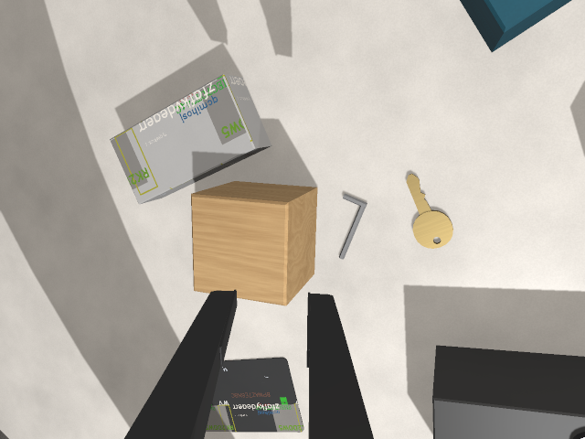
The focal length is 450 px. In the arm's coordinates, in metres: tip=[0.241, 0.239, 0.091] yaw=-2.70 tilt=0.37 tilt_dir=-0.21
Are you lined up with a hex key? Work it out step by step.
Hex key: pixel (354, 224)
Going straight down, the gripper lands at: (351, 219)
Error right in the picture ≈ 0.002 m
Error up in the picture ≈ -0.002 m
Picture right, in the arm's axes = (cos(yaw), sin(yaw)) = (cos(-2.70), sin(-2.70)) = (-0.904, -0.427)
Picture up, in the arm's axes = (-sin(yaw), cos(yaw)) = (0.427, -0.904)
Move = error right · picture right + error up · picture up = 0.002 · (-0.904, -0.427) + (-0.002) · (0.427, -0.904) = (-0.003, 0.001) m
Goal = tip + move = (0.241, 0.239) + (-0.003, 0.001) = (0.238, 0.240) m
Distance to move = √((-0.003)² + 0.001²) = 0.003 m
Lined up (within 0.02 m)? 0.003 < 0.02, so yes
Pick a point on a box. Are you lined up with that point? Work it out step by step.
Box: pixel (191, 139)
Going straight down, the gripper lands at: (351, 219)
Error right in the picture ≈ -0.088 m
Error up in the picture ≈ 0.043 m
Picture right, in the arm's axes = (cos(yaw), sin(yaw)) = (cos(-2.70), sin(-2.70)) = (-0.904, -0.427)
Picture up, in the arm's axes = (-sin(yaw), cos(yaw)) = (0.427, -0.904)
Move = error right · picture right + error up · picture up = -0.088 · (-0.904, -0.427) + 0.043 · (0.427, -0.904) = (0.098, -0.001) m
Goal = tip + move = (0.241, 0.239) + (0.098, -0.001) = (0.339, 0.238) m
Distance to move = √(0.098² + (-0.001)²) = 0.098 m
Lined up (within 0.02 m)? 0.098 ≥ 0.02, so no
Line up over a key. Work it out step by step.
Key: pixel (429, 219)
Going straight down, the gripper lands at: (351, 219)
Error right in the picture ≈ 0.042 m
Error up in the picture ≈ 0.005 m
Picture right, in the arm's axes = (cos(yaw), sin(yaw)) = (cos(-2.70), sin(-2.70)) = (-0.904, -0.427)
Picture up, in the arm's axes = (-sin(yaw), cos(yaw)) = (0.427, -0.904)
Move = error right · picture right + error up · picture up = 0.042 · (-0.904, -0.427) + 0.005 · (0.427, -0.904) = (-0.036, -0.022) m
Goal = tip + move = (0.241, 0.239) + (-0.036, -0.022) = (0.205, 0.217) m
Distance to move = √((-0.036)² + (-0.022)²) = 0.042 m
Lined up already (within 0.02 m)? 0.042 ≥ 0.02, so no
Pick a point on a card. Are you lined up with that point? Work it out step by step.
Card: pixel (255, 398)
Going straight down, the gripper lands at: (351, 219)
Error right in the picture ≈ -0.059 m
Error up in the picture ≈ -0.131 m
Picture right, in the arm's axes = (cos(yaw), sin(yaw)) = (cos(-2.70), sin(-2.70)) = (-0.904, -0.427)
Picture up, in the arm's axes = (-sin(yaw), cos(yaw)) = (0.427, -0.904)
Move = error right · picture right + error up · picture up = -0.059 · (-0.904, -0.427) + (-0.131) · (0.427, -0.904) = (-0.003, 0.144) m
Goal = tip + move = (0.241, 0.239) + (-0.003, 0.144) = (0.238, 0.383) m
Distance to move = √((-0.003)² + 0.144²) = 0.144 m
Lined up (within 0.02 m)? 0.144 ≥ 0.02, so no
